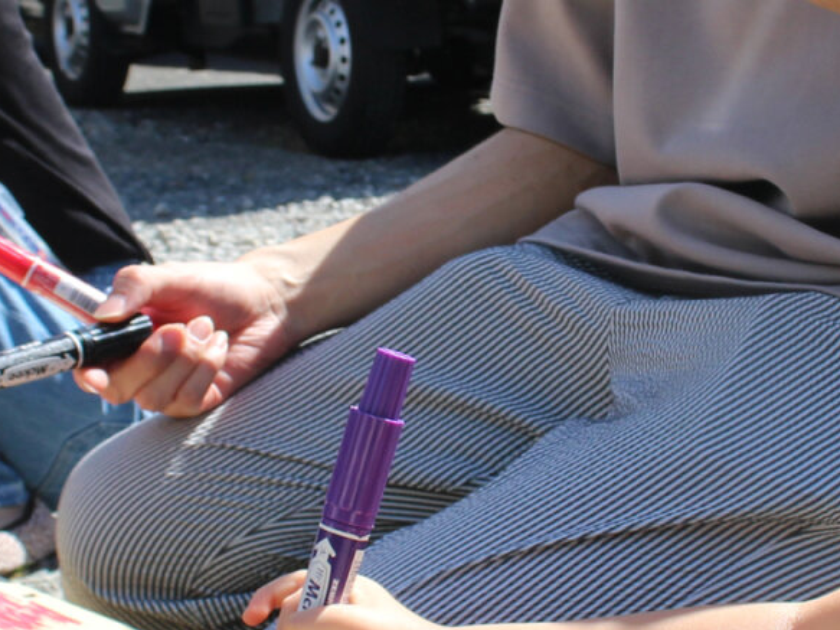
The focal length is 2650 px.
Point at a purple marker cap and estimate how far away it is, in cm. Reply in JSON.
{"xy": [369, 444], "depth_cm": 98.2}
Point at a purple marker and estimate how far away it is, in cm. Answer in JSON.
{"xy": [347, 518], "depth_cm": 99.0}
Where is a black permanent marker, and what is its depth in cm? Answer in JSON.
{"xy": [33, 362], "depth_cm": 121.3}
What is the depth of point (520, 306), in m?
1.269
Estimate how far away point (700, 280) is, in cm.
119.0
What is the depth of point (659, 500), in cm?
112.2
